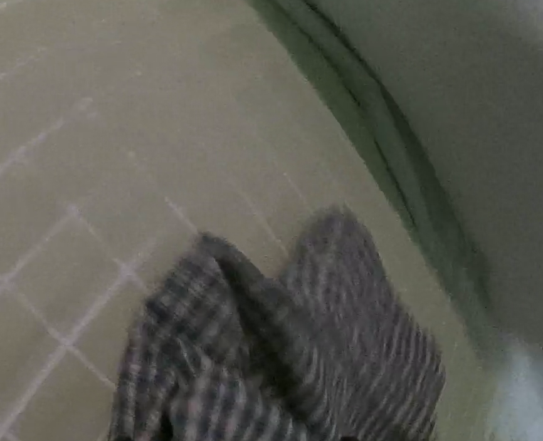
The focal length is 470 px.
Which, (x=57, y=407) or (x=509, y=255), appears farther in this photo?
(x=509, y=255)

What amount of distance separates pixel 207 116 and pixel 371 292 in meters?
0.137

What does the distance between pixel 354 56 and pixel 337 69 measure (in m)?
0.020

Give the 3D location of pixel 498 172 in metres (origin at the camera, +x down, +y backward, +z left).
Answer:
(-0.048, -0.347, -0.183)

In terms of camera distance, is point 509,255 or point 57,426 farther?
point 509,255

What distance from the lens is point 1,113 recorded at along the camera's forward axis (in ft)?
0.563

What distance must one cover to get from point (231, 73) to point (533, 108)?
0.207 metres

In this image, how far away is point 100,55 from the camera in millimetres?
218

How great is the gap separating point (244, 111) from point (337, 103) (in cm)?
11.4

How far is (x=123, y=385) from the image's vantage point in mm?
169

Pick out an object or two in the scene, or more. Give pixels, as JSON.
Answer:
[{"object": "striped garment", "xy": [269, 383]}]

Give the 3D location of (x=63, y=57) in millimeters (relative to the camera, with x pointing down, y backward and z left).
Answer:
(-85, -201, 97)

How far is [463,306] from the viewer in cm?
46.3

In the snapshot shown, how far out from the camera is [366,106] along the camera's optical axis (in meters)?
0.371

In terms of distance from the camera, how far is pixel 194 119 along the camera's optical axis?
0.822ft

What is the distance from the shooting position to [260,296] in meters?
0.199

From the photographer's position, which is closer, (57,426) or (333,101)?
(57,426)

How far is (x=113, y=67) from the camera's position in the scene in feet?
0.727
